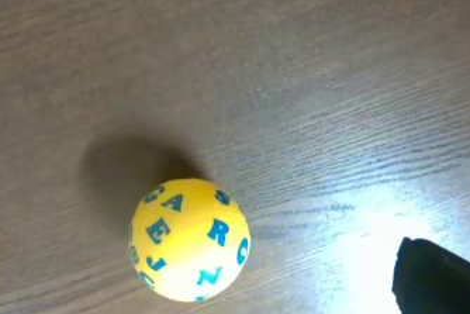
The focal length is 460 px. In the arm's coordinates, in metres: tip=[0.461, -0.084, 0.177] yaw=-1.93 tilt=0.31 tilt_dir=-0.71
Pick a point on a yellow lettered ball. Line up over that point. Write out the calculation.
Yellow lettered ball: pixel (189, 235)
Going straight down, the gripper lands at: (155, 110)
Gap right in the picture ≈ 0.014 m
Gap up in the picture ≈ -0.054 m
Picture right, in the arm's axes = (cos(yaw), sin(yaw)) = (cos(-1.93), sin(-1.93)) = (-0.352, -0.936)
Picture up, in the arm's axes = (-sin(yaw), cos(yaw)) = (0.936, -0.352)
Move = gap right * picture right + gap up * picture up = 0.014 * (-0.352, -0.936) + (-0.054) * (0.936, -0.352) = (-0.055, 0.006) m
New position = tip + move = (0.461, -0.084) + (-0.055, 0.006) = (0.406, -0.078) m
Distance to move = sqrt((-0.055)^2 + 0.006^2) = 0.055 m
Lined up before moving (within 0.02 m)? 0.055 >= 0.02, so no
